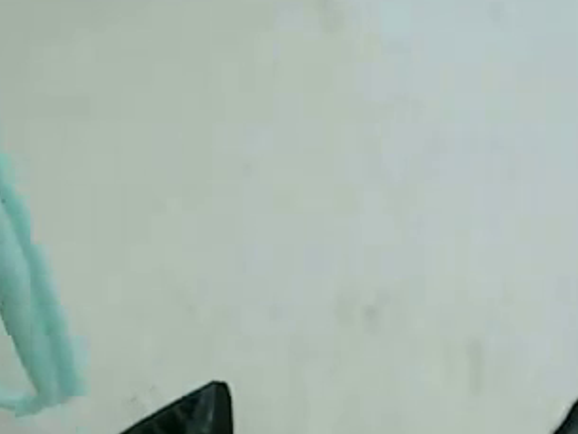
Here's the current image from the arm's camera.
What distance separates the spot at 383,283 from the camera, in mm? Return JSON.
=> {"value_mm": 247}
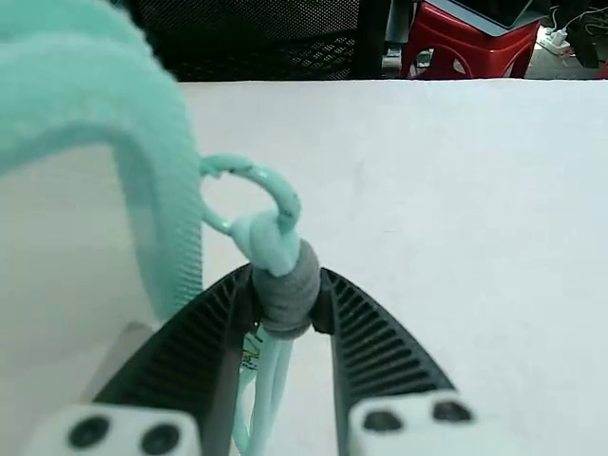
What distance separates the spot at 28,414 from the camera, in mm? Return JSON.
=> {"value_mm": 214}
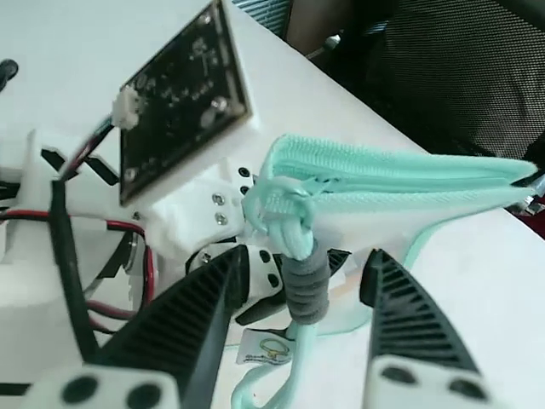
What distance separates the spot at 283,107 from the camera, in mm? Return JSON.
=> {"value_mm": 451}
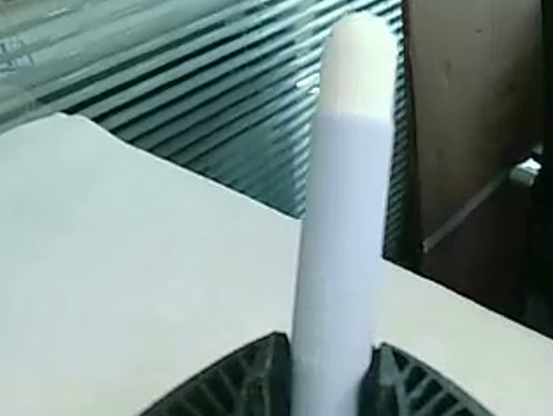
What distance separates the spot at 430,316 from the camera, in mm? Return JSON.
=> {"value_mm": 510}
